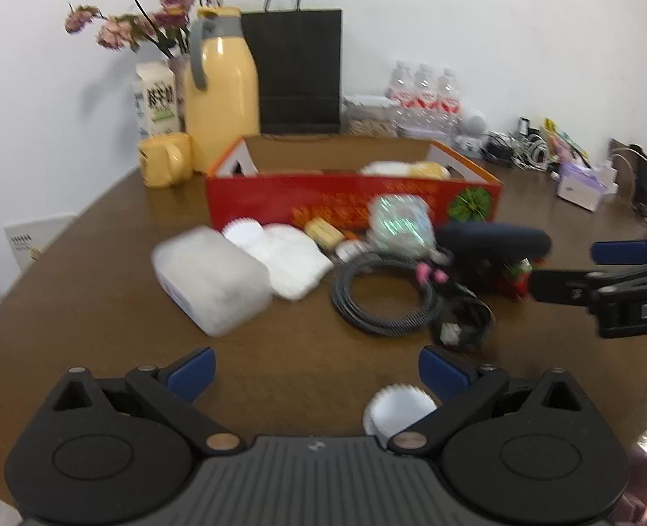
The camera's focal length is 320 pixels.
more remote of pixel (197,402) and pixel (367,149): pixel (367,149)
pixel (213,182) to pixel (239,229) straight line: 0.056 m
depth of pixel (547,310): 0.243 m
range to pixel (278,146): 0.496 m
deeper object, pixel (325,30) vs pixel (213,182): pixel (325,30)
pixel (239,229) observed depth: 0.290 m
